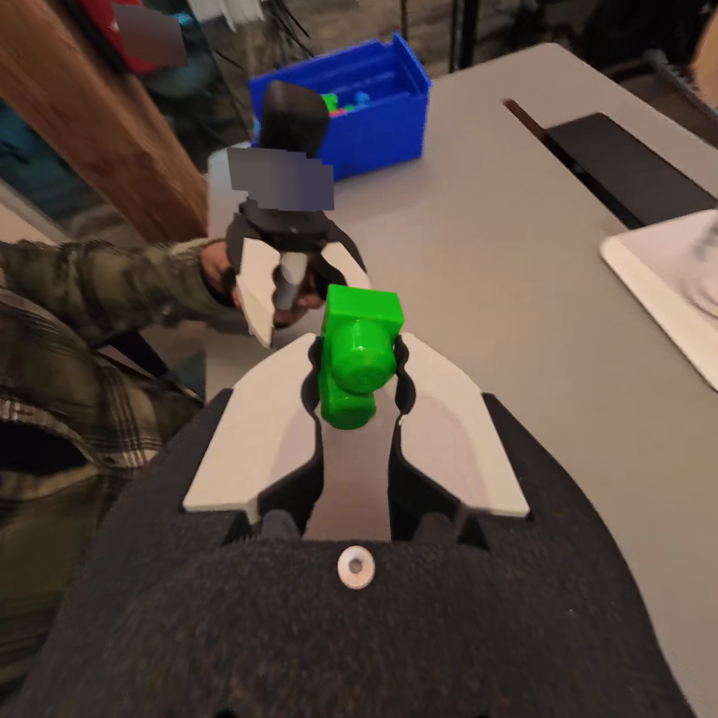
From the camera's point of view, is the grey table at (505,310) or pixel (361,137) farther away?
Pixel (361,137).
Using depth, how far is the green two-stud mega block at (355,361) from pixel (127,423)?
~374 millimetres.
Estimate the camera's range to the green two-stud mega block at (355,361).
~111 millimetres.
